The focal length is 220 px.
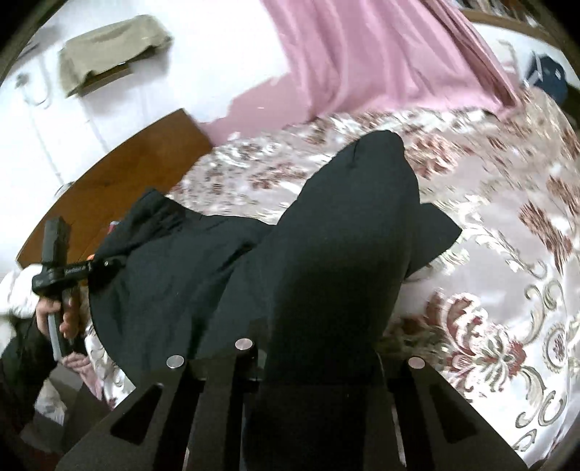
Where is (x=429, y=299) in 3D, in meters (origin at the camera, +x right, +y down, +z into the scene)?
(0.155, 0.062, 0.212)

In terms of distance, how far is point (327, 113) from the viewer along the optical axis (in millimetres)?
1004

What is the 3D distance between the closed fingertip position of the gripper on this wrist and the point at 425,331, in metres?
0.162

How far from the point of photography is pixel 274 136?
100.4cm

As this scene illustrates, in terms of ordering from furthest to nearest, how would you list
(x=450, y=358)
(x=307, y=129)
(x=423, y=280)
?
1. (x=307, y=129)
2. (x=423, y=280)
3. (x=450, y=358)

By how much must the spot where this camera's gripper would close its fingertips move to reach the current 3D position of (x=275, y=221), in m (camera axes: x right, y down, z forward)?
(-0.034, -0.085, 0.343)

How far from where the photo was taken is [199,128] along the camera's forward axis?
55.02 inches

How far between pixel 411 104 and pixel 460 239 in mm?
866

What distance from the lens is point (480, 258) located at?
7.86 inches

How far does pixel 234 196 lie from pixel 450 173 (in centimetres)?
53.7

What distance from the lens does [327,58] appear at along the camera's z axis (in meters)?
0.778

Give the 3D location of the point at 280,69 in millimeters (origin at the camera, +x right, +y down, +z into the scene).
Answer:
(-61, -962, 952)

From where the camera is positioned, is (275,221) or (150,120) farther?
(150,120)

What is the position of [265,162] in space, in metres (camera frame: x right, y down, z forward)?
(-0.083, -0.271, 0.699)

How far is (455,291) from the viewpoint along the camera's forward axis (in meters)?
0.199

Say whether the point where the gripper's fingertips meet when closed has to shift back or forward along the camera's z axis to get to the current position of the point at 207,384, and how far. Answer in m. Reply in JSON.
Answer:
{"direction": "back", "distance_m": 0.070}

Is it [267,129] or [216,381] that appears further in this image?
[267,129]

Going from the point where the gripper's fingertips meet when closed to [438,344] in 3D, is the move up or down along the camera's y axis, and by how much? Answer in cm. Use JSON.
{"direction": "down", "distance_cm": 6.4}

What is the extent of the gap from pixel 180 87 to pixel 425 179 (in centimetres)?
167.3

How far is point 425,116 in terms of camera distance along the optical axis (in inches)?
25.05

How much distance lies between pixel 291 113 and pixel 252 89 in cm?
30.1

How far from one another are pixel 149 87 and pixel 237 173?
1047 mm

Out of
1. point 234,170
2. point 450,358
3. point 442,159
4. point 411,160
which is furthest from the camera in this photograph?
point 234,170

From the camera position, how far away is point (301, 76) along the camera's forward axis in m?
0.841

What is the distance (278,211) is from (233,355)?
0.433 meters

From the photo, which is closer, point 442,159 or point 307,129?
point 442,159

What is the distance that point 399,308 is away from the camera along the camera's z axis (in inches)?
8.78
